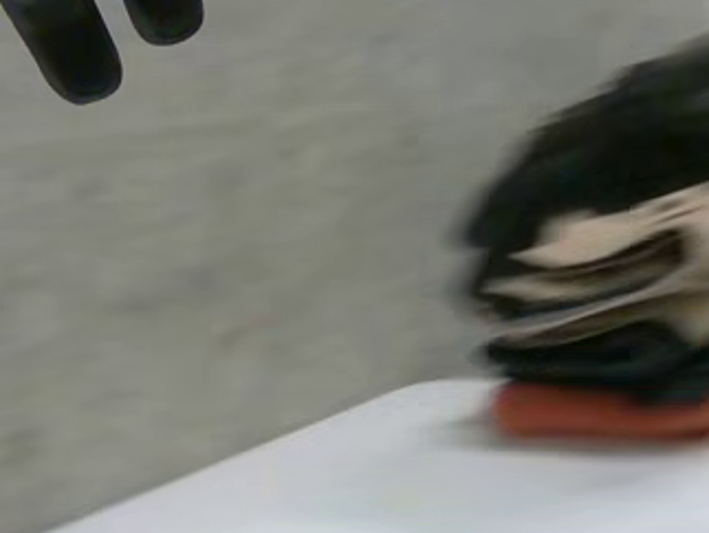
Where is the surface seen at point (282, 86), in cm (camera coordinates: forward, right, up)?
(88.0, -7.1, 18.0)

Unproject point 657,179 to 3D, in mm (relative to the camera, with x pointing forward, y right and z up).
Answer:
(523, 187, 54)

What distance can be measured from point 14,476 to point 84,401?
3.04 inches

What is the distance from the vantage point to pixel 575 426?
0.618 m

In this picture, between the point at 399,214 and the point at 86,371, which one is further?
the point at 399,214

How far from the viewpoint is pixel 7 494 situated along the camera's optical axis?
673 millimetres

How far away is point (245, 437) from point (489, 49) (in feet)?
1.955

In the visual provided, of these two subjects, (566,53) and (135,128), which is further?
(566,53)

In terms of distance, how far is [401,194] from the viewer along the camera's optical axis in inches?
38.68

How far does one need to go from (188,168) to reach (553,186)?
37.4 centimetres

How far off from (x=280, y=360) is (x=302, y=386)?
38mm

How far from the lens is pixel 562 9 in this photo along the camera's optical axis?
1227 mm

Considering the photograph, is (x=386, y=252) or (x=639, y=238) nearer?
(x=639, y=238)

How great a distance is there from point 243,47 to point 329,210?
18.4cm

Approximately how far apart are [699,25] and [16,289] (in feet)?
4.253

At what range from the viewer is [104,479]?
0.726m

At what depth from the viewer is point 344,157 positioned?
36.61 inches

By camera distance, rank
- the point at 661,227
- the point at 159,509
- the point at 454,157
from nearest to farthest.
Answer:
1. the point at 661,227
2. the point at 159,509
3. the point at 454,157

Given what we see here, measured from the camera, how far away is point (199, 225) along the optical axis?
2.642 feet

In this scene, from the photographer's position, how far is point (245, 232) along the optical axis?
32.99 inches

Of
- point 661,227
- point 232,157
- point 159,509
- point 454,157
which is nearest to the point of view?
point 661,227

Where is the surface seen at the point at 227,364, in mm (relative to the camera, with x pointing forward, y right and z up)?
(814, -116, -91)

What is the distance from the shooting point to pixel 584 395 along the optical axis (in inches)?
23.91
